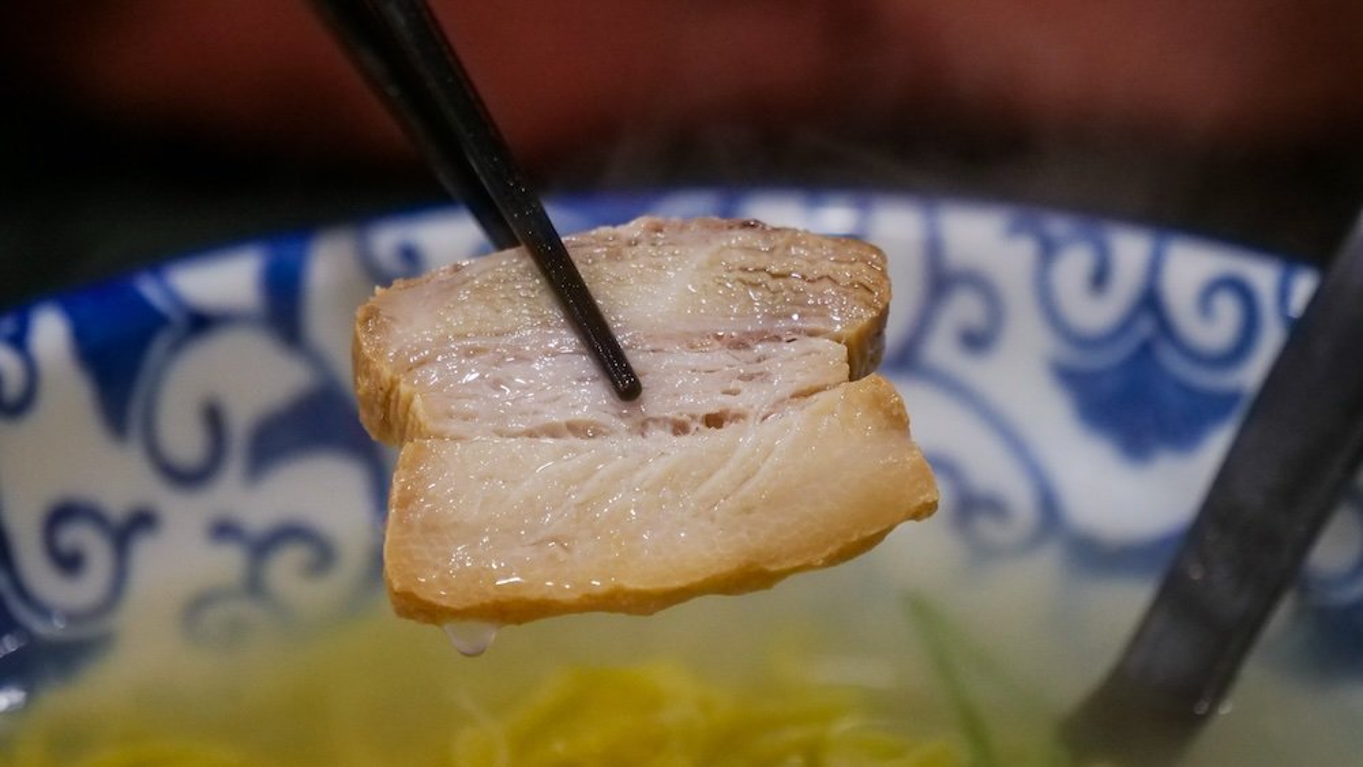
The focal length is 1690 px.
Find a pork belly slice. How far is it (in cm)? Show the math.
Position in the image: (653, 463)
Edges: (400, 459), (890, 386)
Size in the image = sqrt((890 - 400)**2 + (459 - 386)**2) = 495 px
Physical size ~ 5.5 cm
Depth = focal length * physical size / size in the image = 1690 * 5.5 / 495 = 18.8 cm
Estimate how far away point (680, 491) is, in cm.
18.4
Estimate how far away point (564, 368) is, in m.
0.192
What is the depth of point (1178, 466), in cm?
27.3
